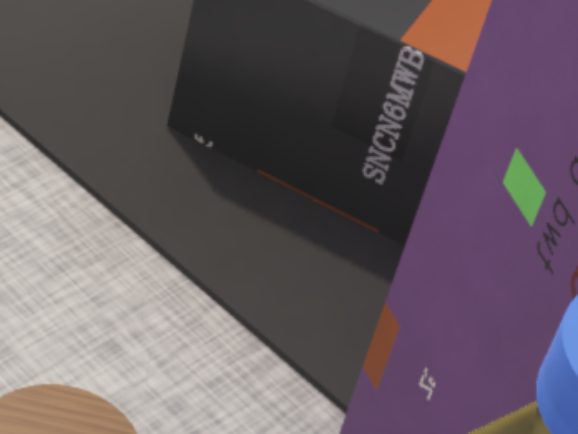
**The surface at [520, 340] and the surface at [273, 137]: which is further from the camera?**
surface at [273, 137]

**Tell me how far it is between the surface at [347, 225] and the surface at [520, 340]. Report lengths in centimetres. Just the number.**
17.3

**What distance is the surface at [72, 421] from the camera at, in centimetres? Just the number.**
50.1

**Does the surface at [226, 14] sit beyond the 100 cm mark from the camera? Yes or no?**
No

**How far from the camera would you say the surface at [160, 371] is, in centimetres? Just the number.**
55.2

